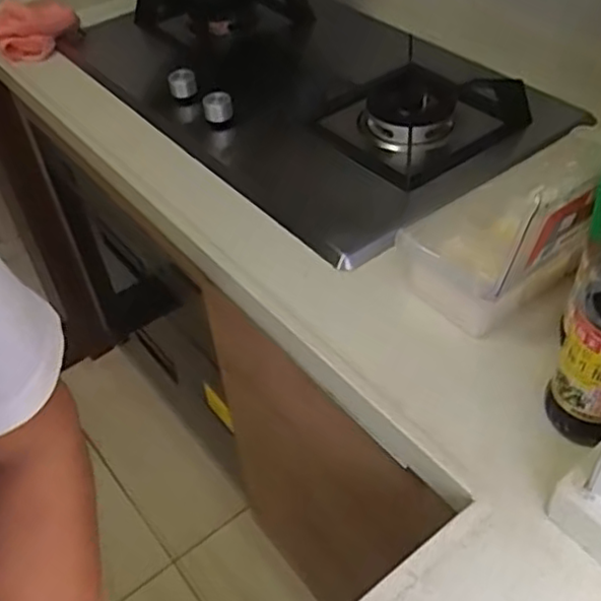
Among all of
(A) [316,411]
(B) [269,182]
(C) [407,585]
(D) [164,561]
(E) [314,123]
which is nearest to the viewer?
(C) [407,585]

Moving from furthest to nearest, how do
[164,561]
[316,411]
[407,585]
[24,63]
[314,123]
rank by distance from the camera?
1. [164,561]
2. [24,63]
3. [314,123]
4. [316,411]
5. [407,585]

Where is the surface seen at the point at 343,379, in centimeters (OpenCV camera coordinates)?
(3.9, 7.1, 61.9)

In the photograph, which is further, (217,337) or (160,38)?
(160,38)

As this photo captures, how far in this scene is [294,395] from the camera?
784 millimetres

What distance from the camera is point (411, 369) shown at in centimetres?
62.2

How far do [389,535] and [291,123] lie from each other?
539mm

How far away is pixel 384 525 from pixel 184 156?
1.665 feet

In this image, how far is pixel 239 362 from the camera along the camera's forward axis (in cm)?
91.2

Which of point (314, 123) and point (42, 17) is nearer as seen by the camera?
point (314, 123)

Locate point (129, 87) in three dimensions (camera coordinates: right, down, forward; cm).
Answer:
(-25.7, -31.9, 102.8)

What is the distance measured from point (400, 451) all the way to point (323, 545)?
466 mm

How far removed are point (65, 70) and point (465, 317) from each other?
0.775m

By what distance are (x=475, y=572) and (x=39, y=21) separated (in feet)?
3.450

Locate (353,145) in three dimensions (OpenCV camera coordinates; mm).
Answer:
(69, -201, 891)

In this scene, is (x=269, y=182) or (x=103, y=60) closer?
(x=269, y=182)

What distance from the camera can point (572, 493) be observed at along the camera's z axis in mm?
488

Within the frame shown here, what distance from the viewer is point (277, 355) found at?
29.98 inches

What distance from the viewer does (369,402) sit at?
60.2 centimetres

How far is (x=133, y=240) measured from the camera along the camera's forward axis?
1.073m

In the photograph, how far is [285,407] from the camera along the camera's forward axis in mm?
834

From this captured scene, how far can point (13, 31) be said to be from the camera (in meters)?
1.098

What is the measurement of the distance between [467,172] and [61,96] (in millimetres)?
598
